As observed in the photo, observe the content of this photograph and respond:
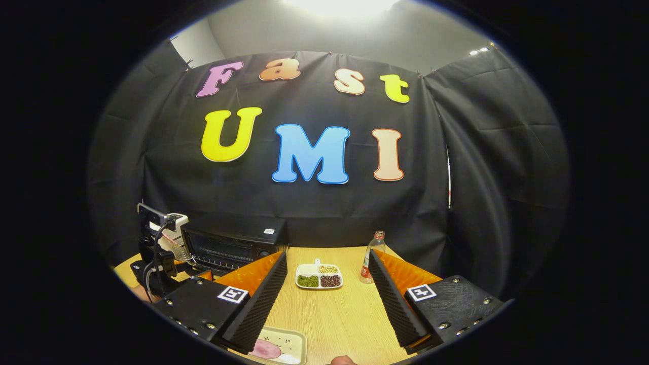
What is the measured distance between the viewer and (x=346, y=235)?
2.381 feet

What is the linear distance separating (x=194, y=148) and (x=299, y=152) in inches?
22.02

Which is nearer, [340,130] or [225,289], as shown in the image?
[225,289]

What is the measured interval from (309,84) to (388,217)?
0.86 m

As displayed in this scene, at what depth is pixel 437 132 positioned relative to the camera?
30.11 inches

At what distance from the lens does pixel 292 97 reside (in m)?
0.67

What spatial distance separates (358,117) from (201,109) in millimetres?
858

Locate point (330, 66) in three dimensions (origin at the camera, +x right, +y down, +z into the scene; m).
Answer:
(0.021, -0.787, 0.701)

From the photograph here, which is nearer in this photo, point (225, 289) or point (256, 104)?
point (225, 289)

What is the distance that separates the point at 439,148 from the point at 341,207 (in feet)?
2.27

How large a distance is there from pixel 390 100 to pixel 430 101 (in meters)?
0.34

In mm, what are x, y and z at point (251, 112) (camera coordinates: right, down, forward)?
(-357, -397, 644)

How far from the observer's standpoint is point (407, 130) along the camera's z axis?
0.76 m

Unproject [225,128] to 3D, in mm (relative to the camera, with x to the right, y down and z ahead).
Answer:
(-487, -318, 626)

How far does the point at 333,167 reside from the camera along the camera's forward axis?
69.9 centimetres

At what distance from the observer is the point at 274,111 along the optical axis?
0.66m

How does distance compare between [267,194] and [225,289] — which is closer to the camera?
[225,289]

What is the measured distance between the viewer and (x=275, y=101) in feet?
2.16

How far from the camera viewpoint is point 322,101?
691 millimetres

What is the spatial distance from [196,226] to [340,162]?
63.8 cm

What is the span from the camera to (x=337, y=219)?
0.72 meters
